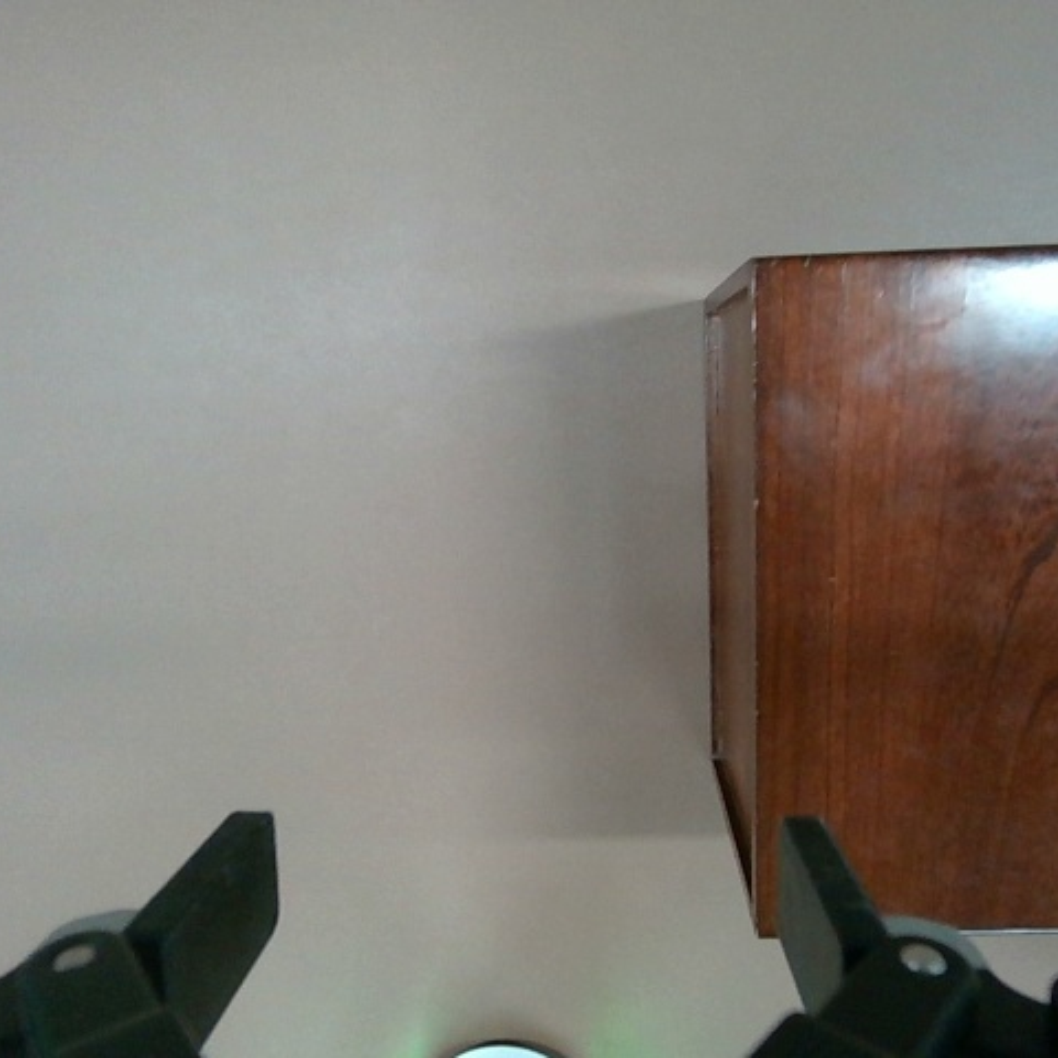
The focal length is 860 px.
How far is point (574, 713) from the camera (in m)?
0.653
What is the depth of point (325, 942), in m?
0.698
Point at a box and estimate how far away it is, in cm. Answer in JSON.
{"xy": [990, 571], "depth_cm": 40.7}
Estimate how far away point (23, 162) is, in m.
0.593
